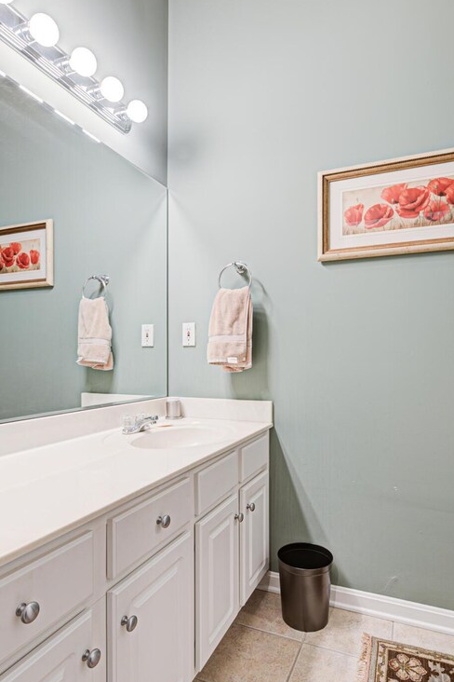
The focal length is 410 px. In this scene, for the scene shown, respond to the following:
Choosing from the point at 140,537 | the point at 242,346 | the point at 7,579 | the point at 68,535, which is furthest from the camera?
the point at 242,346

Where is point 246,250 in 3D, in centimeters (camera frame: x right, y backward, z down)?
(9, -189, -41)

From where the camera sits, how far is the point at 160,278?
2.01m

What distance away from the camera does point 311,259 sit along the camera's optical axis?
5.81 ft

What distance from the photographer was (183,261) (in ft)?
6.67

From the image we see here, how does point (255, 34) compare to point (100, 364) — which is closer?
point (100, 364)

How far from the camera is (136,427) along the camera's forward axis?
1585mm

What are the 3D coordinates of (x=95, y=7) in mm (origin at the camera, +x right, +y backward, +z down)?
(-507, -1660, -1280)

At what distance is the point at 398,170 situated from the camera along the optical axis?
5.31 feet

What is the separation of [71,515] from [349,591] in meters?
1.41

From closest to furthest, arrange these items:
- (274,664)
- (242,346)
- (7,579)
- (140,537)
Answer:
1. (7,579)
2. (140,537)
3. (274,664)
4. (242,346)

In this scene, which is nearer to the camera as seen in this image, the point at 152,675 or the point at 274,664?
the point at 152,675

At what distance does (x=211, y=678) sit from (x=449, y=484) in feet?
3.58

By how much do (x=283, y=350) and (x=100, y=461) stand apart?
0.95 meters

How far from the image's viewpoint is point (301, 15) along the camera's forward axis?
6.05ft

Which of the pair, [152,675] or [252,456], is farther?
[252,456]

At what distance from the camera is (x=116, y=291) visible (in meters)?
1.72

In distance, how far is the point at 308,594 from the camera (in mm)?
1502

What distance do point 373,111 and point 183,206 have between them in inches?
36.4

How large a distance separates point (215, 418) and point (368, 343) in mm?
768

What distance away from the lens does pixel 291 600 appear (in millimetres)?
1528

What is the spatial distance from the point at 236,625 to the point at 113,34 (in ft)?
7.98

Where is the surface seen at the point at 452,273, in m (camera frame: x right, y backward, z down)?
(0.85, -1.54, -0.25)
